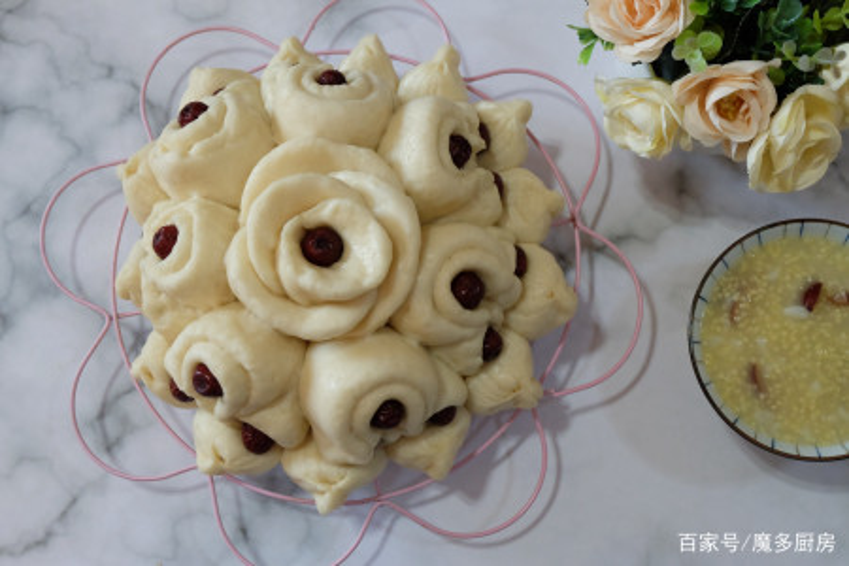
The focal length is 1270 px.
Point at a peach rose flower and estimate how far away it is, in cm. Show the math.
Pixel: (727, 104)
Endpoints: (683, 117), (774, 89)
Apparent size = sqrt((774 - 683)^2 + (117 - 89)^2) = 95 px
Physical size ≈ 4.9 cm
Distance = focal length * physical size / apparent size = 1270 * 4.9 / 95 = 65.5 cm
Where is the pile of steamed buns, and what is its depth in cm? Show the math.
Pixel: (338, 266)
Endpoints: (289, 474), (387, 55)
Apparent size = sqrt((387 - 289)^2 + (474 - 55)^2) = 430 px
Physical size ≈ 21.0 cm
Distance = focal length * physical size / apparent size = 1270 * 21.0 / 430 = 62.0 cm
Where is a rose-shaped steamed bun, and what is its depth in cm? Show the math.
Pixel: (323, 242)
Endpoints: (316, 338), (331, 142)
Apparent size = sqrt((331 - 316)^2 + (338 - 142)^2) = 197 px
Physical size ≈ 9.2 cm
Distance = focal length * physical size / apparent size = 1270 * 9.2 / 197 = 59.3 cm
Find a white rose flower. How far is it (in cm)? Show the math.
Pixel: (797, 142)
Endpoints: (763, 189), (832, 91)
Apparent size = sqrt((832 - 763)^2 + (189 - 91)^2) = 120 px
Physical size ≈ 6.3 cm
Distance = focal length * physical size / apparent size = 1270 * 6.3 / 120 = 66.7 cm
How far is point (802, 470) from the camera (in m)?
0.735
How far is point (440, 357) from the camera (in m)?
0.646
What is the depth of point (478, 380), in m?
0.664
